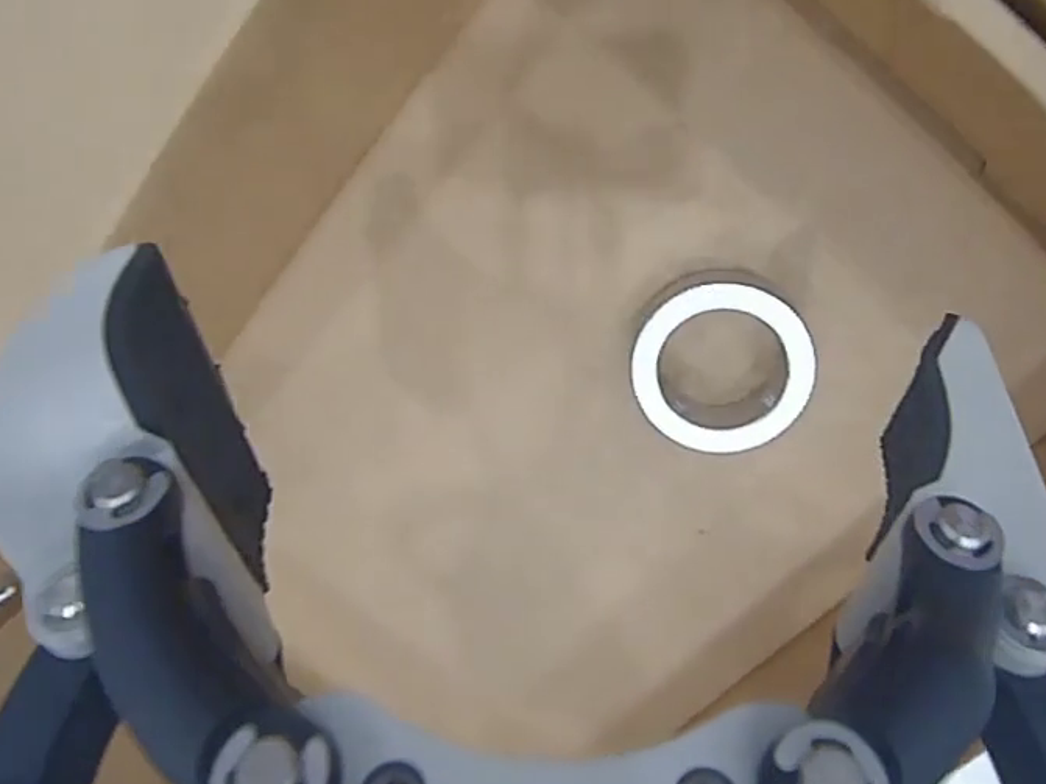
Tell me how far into the scene the washer at column 702, row 296 sits, measured from the camera. Use a full sentence. In this image, the depth of the washer at column 702, row 296 is roughly 0.199 m.
What's the minimum gripper opening that fits around the washer at column 702, row 296? Use a full sentence. Width-wise, the washer at column 702, row 296 comes in at 0.050 m.
